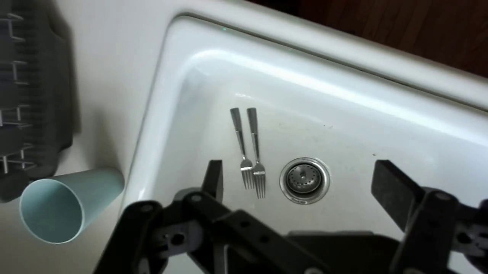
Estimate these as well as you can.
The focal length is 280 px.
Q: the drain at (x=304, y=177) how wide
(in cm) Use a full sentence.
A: The real width of the drain at (x=304, y=177) is roughly 11.5 centimetres.
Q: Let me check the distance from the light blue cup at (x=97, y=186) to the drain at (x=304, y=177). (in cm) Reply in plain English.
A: Straight-line distance, the light blue cup at (x=97, y=186) to the drain at (x=304, y=177): 43.5 centimetres.
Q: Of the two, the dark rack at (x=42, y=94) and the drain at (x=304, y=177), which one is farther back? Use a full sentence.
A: Of the dark rack at (x=42, y=94) and the drain at (x=304, y=177), the one sitting further away is the drain.
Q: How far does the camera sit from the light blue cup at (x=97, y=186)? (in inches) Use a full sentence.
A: The estimated depth of the light blue cup at (x=97, y=186) from the camera is 16.2 inches.
